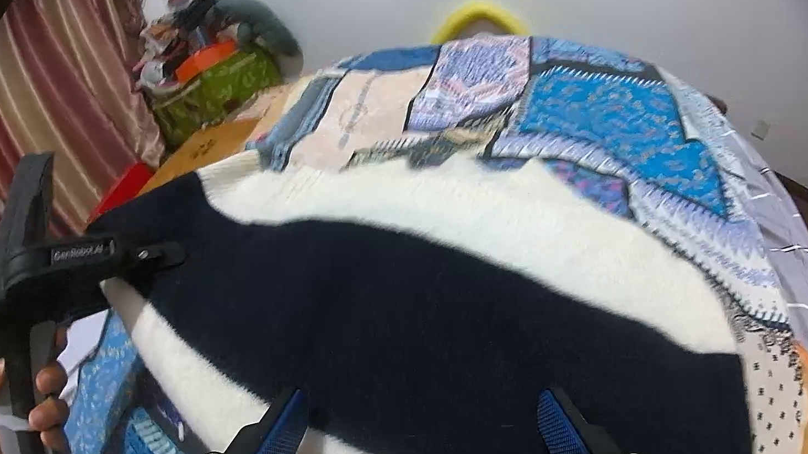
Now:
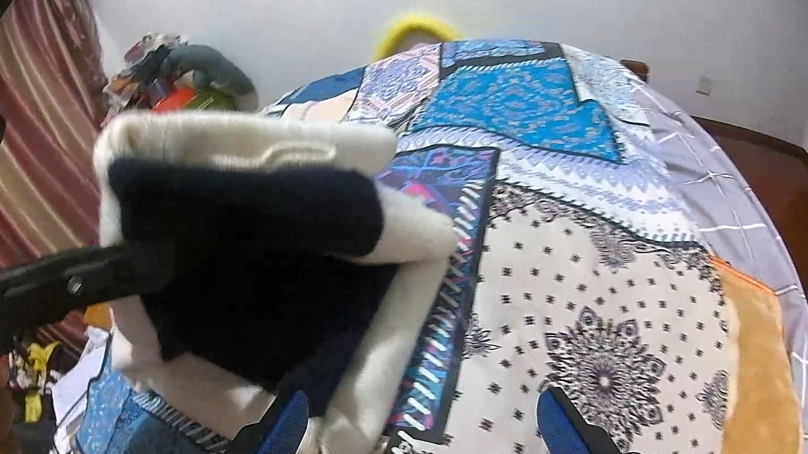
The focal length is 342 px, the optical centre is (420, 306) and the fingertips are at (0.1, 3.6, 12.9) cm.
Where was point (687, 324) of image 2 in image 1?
[774, 413]
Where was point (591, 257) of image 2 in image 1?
[714, 331]
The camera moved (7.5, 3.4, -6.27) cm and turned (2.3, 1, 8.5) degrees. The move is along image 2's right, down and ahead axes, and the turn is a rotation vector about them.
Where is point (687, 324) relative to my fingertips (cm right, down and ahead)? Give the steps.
Match in image 1: (774, 413)
Lens distortion: too large to triangulate
Depth by eye ~ 21.2 cm
Right of the camera ~ 21.5 cm
Down from the camera ~ 1.4 cm
From the fingertips = (right, down, depth) - fingertips = (21.5, 1.4, 21.2) - (0.1, 3.6, 12.9) = (21.4, -2.2, 8.3) cm
Would closing now pinch that exact spot? no
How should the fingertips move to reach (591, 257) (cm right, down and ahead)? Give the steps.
Match in image 1: (714, 331)
Lens distortion: too large to triangulate
Depth by eye ~ 23.9 cm
Right of the camera ~ 13.3 cm
Down from the camera ~ -3.8 cm
From the fingertips = (right, down, depth) - fingertips = (13.3, -3.8, 23.9) - (0.1, 3.6, 12.9) = (13.2, -7.4, 11.0) cm
Would closing now pinch that exact spot? no
